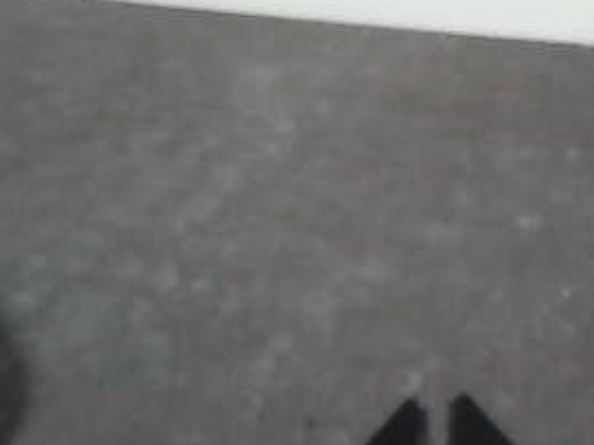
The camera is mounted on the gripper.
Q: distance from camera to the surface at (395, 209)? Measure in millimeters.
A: 488 millimeters
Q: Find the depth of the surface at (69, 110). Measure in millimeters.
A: 598 millimeters
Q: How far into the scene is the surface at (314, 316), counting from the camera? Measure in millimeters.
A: 408 millimeters
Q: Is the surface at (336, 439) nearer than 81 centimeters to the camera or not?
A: yep
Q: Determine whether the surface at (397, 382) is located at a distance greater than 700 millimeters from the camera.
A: nope
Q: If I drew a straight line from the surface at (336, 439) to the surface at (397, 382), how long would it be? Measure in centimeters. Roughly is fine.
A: 4 centimeters
